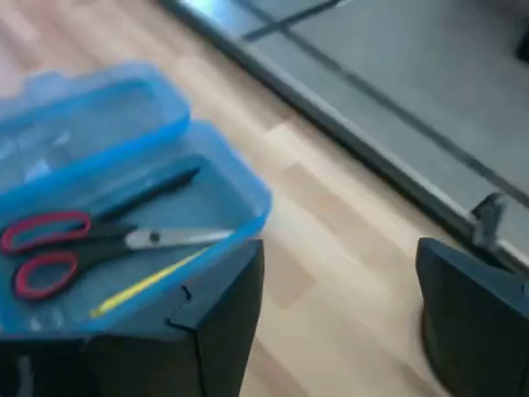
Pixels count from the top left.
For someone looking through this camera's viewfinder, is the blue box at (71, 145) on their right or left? left
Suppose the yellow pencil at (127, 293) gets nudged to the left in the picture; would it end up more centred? no
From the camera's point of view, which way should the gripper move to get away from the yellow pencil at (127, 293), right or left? right
